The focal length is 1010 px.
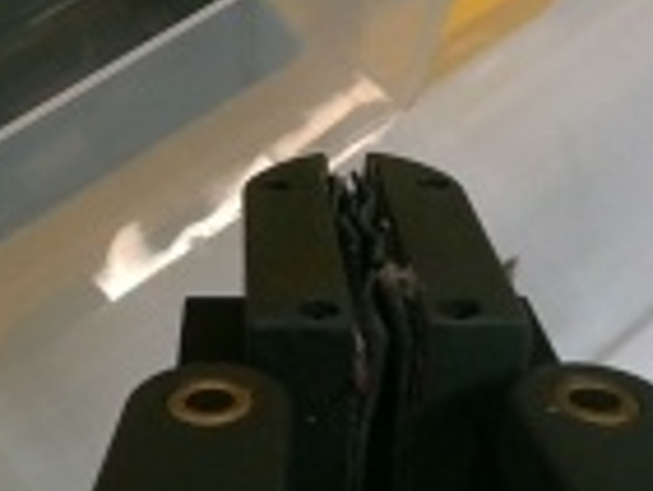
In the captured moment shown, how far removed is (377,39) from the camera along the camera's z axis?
0.187 metres

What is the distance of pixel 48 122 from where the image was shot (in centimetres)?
13.3

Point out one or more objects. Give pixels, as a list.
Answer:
- clear drawer [196, 118]

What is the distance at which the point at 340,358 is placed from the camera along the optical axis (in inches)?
3.22

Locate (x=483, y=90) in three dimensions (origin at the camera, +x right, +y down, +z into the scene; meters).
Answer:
(0.039, -0.039, 0.257)

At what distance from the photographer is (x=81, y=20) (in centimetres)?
23.4

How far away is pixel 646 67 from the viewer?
265mm

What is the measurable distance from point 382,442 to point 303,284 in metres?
0.015

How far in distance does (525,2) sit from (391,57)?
0.227 feet

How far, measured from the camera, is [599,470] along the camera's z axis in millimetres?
69

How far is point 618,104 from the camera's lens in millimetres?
259

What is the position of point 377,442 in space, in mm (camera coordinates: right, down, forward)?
(4, 17, 87)

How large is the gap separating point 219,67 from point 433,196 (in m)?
0.060

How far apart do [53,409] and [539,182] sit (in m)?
0.125

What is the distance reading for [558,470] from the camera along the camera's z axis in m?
0.069

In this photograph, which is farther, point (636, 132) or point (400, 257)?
point (636, 132)
